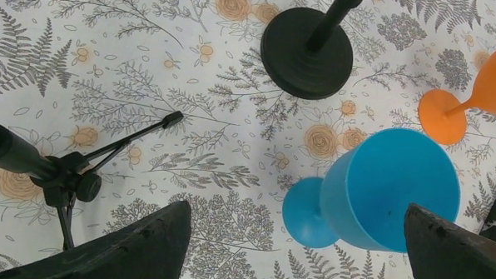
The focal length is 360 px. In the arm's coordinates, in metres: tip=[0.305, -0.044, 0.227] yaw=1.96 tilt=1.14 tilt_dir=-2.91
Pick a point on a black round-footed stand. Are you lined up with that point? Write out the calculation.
Black round-footed stand: at (306, 47)
Going straight down, the gripper lands at: (225, 232)
Gap right in the picture ≈ 0.075 m
Gap up in the picture ≈ 0.202 m
Picture right, in the arm's axes = (cos(yaw), sin(yaw)) = (cos(1.96), sin(1.96)) = (-0.379, 0.925)
Picture up, in the arm's axes = (-sin(yaw), cos(yaw)) = (-0.925, -0.379)
Move = gap right · picture right + gap up · picture up = 0.075 · (-0.379, 0.925) + 0.202 · (-0.925, -0.379) = (-0.215, -0.007) m
Target = tip + move = (0.305, -0.044) + (-0.215, -0.007) = (0.090, -0.051) m
Length of the move = √((-0.215)² + (-0.007)²) = 0.215 m
Lined up (within 0.02 m)? 0.215 ≥ 0.02, so no
